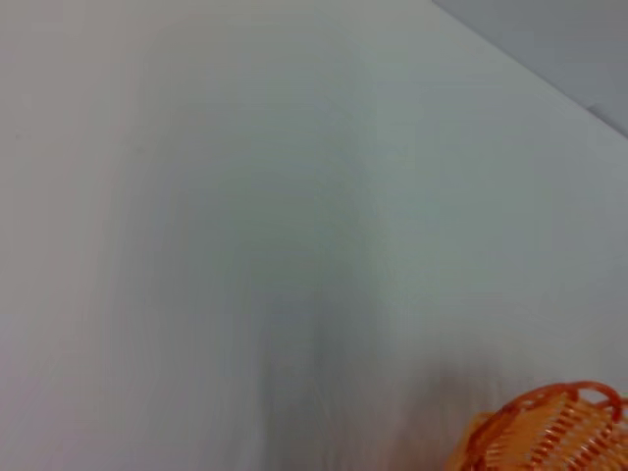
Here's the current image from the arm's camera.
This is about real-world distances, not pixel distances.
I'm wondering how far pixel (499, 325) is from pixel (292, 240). approx. 0.137 meters
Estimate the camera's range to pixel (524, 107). approx. 0.429 meters
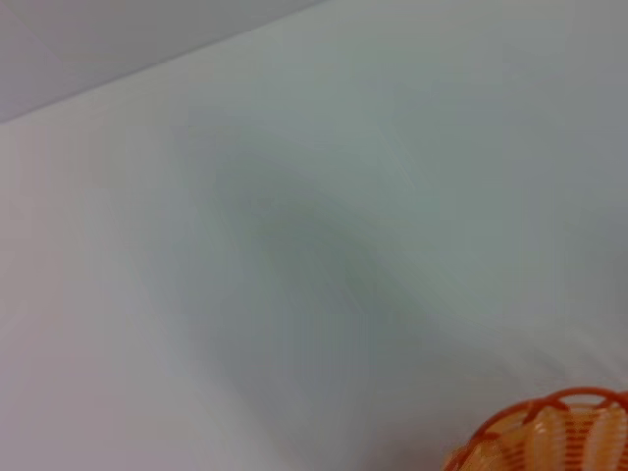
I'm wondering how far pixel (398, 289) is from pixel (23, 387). approx. 0.184 meters
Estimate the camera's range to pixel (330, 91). approx. 0.394 meters
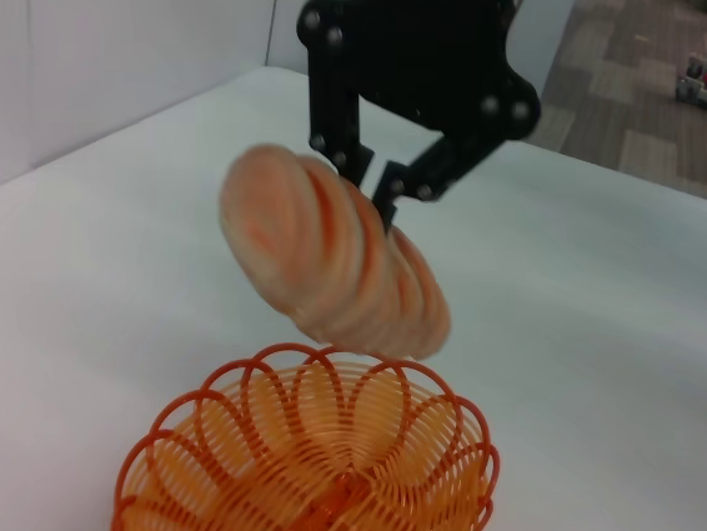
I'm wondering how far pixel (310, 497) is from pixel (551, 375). approx. 0.206 meters
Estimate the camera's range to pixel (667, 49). approx. 4.322 meters
